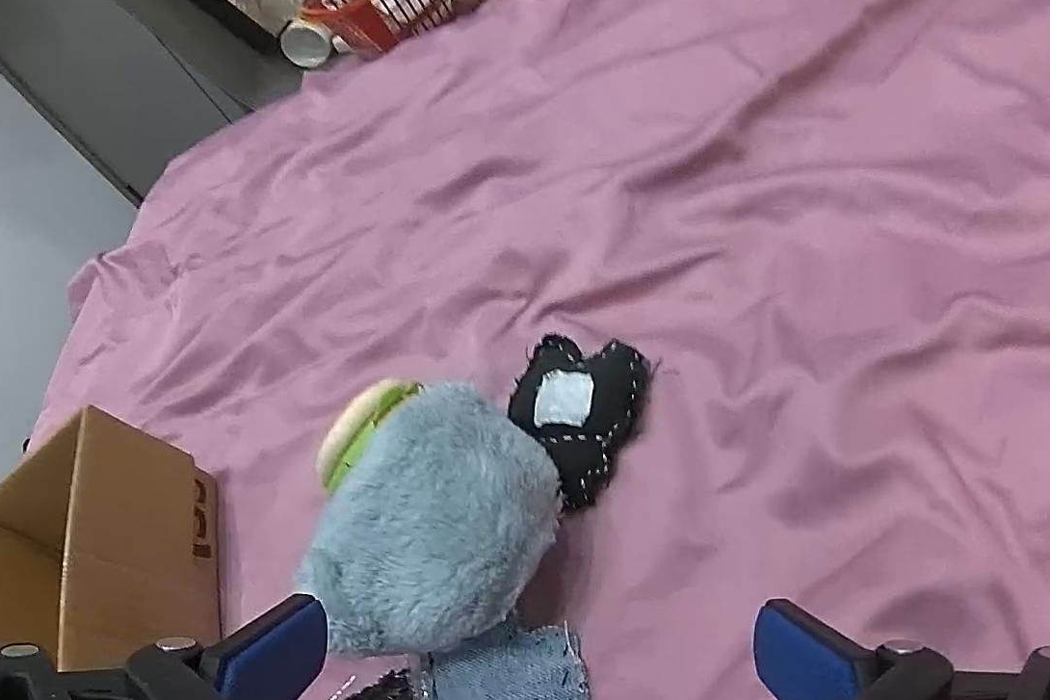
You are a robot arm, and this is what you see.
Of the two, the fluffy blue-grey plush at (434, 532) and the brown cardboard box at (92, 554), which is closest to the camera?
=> the fluffy blue-grey plush
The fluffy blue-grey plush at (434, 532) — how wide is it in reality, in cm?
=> 6.5cm
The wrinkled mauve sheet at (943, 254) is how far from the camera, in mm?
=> 248mm
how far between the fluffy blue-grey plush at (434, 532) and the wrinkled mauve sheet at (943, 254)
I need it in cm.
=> 21.9cm
